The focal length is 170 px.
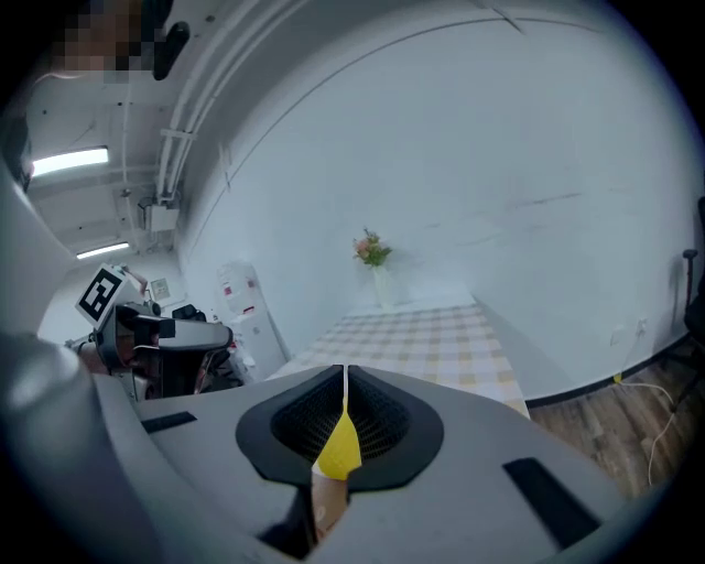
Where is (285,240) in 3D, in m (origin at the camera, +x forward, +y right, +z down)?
(1.056, -0.423, -0.271)

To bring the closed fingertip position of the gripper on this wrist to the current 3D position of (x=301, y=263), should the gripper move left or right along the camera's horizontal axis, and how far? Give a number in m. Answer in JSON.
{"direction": "left", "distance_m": 0.299}

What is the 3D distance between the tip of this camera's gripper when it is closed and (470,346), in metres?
0.337

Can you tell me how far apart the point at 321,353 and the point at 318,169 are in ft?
3.046

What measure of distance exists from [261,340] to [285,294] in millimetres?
490

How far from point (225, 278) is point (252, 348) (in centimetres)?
61.2

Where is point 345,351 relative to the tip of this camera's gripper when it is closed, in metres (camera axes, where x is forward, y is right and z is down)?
(0.341, -0.004, 0.146)

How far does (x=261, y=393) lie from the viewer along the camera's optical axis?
6.8 cm

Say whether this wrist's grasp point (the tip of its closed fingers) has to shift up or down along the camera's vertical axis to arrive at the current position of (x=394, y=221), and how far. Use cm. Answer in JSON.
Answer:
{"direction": "up", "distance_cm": 32.6}

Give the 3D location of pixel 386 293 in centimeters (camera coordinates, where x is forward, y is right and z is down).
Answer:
(80.1, 18.0, 6.0)

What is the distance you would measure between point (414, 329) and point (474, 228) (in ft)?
1.628

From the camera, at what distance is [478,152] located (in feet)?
1.615

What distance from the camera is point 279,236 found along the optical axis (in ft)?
3.523

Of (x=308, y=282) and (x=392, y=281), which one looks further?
(x=308, y=282)

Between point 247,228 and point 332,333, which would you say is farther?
point 247,228

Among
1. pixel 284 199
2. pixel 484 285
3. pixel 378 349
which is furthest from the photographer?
pixel 284 199

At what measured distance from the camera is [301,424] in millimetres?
69

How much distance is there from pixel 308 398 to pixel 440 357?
32.2cm

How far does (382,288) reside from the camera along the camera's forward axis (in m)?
0.803

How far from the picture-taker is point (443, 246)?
653 mm

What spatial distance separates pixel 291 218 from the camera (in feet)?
3.268

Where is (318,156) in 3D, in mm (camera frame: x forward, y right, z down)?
(814, -173, -710)

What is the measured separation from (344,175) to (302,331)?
1.048 meters

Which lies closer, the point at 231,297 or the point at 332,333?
the point at 332,333

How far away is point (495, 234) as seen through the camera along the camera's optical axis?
0.538 meters

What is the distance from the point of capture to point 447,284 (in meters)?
0.676

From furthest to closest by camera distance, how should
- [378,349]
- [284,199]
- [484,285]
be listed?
[284,199] → [484,285] → [378,349]
